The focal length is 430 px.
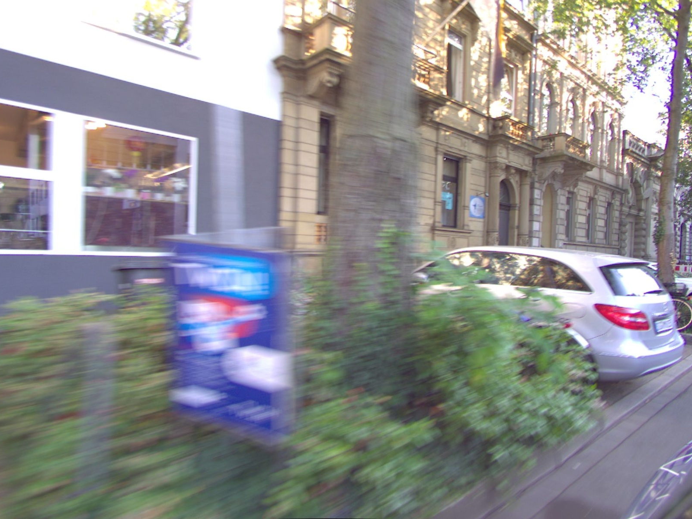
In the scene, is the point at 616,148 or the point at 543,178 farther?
the point at 616,148

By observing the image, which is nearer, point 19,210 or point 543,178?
point 19,210

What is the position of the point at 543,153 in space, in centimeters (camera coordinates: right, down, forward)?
(752, -389, 1663)

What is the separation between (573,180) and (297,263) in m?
18.9

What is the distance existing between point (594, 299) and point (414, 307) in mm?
2419

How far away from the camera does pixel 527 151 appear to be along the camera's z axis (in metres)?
15.8

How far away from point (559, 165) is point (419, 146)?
50.6 ft

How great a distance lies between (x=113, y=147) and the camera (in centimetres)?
940

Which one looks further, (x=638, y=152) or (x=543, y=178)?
(x=638, y=152)

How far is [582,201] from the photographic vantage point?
20011mm

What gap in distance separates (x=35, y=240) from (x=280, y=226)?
599 centimetres

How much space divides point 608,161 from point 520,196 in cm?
893

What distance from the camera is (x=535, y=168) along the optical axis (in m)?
16.3

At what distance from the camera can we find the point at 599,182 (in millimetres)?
21033

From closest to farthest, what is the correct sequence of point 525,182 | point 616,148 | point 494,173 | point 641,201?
point 494,173 < point 525,182 < point 616,148 < point 641,201

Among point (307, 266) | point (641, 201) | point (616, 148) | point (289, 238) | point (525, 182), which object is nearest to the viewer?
point (307, 266)

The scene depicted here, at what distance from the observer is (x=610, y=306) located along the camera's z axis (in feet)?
14.2

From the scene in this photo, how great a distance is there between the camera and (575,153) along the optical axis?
54.7 ft

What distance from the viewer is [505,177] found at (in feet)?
52.4

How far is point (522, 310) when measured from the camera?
14.3 ft

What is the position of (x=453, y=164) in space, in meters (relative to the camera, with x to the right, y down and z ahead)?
(3.61, -3.04, 14.53)

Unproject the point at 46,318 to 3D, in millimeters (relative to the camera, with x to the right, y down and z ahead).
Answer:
(-2199, 421, 3069)

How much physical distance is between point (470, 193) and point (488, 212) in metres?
1.21
